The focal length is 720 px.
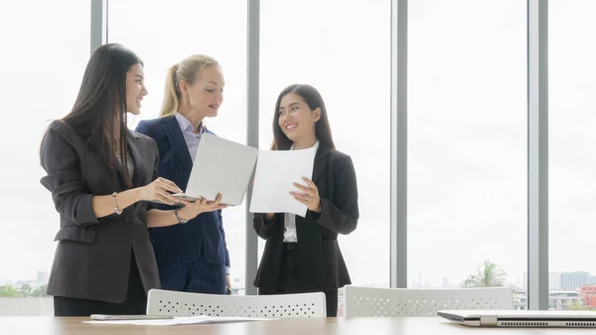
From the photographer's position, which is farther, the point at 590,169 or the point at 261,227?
the point at 590,169

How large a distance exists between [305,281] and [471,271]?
114cm

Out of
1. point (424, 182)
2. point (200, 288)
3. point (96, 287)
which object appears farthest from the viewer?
point (424, 182)

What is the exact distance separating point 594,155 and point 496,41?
0.80 m

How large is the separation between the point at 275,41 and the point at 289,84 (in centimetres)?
26

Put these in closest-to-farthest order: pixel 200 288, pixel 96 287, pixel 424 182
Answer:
pixel 96 287 < pixel 200 288 < pixel 424 182

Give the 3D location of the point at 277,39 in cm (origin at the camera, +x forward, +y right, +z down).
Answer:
(363, -10, -64)

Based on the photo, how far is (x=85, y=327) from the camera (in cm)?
140

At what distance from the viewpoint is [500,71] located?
384 cm

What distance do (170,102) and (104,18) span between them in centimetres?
71

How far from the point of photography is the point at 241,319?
1.61 metres

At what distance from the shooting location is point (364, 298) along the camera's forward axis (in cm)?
205

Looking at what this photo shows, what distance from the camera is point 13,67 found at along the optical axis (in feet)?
11.0

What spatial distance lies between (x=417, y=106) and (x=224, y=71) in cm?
101

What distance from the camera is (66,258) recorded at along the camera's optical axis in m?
2.36

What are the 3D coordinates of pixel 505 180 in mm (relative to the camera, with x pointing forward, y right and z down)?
(3836, 1096, 68)

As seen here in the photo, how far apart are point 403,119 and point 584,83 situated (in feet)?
3.37

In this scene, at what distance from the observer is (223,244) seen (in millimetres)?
3000

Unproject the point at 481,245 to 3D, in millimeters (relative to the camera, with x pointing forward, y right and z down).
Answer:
(3766, 952, 402)

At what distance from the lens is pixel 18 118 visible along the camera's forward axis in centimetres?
333

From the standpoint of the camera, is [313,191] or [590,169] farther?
[590,169]

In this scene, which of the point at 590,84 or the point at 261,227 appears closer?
the point at 261,227

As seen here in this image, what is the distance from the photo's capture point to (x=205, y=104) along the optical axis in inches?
118
